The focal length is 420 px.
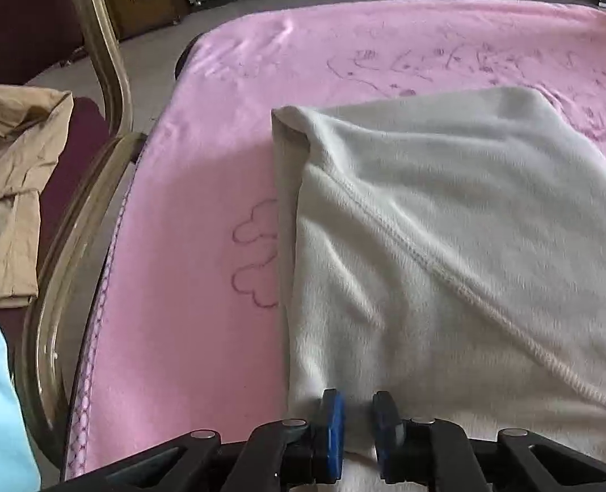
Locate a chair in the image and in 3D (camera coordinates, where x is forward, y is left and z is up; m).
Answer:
(113, 81), at (0.387, 0.199, 0.176)

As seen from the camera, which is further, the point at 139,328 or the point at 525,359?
the point at 139,328

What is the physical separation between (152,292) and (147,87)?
4.690 ft

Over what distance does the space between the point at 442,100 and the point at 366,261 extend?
16.1 cm

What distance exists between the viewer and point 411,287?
0.17 meters

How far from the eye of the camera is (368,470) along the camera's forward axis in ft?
0.44

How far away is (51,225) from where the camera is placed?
0.25 metres

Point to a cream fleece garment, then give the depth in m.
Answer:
(456, 245), 0.175 m

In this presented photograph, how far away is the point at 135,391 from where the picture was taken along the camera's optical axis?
192mm

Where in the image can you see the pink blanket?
(410, 41)

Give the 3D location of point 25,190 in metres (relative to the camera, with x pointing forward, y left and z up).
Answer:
(0.237, 0.185, 0.044)

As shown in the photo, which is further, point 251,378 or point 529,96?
point 529,96

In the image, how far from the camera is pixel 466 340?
0.491 ft

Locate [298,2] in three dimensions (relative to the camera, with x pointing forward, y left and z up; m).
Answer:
(1.811, 0.056, 1.188)

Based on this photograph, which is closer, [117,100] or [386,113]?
[386,113]

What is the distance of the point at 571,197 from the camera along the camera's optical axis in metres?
0.18

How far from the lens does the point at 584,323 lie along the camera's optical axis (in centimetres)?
14.2

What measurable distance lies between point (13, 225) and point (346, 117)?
0.736 ft

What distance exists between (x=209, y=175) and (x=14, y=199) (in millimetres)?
141

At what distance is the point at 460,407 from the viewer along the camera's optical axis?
14.1 cm
